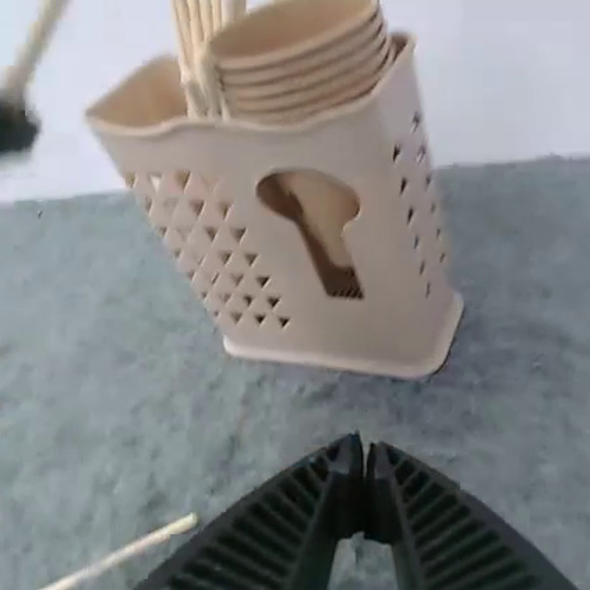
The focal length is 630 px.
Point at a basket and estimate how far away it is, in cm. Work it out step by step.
Position in the image: (295, 236)
Opposite edges: (163, 241), (436, 190)
Apparent size = √((436 − 163)² + (241 − 190)²) = 278 px
True size ≈ 14.0 cm
Depth = focal length × true size / apparent size = 630 × 14.0 / 278 = 31.7 cm
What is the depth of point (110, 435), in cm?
34.2
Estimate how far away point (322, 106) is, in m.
0.241
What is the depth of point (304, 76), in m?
0.230
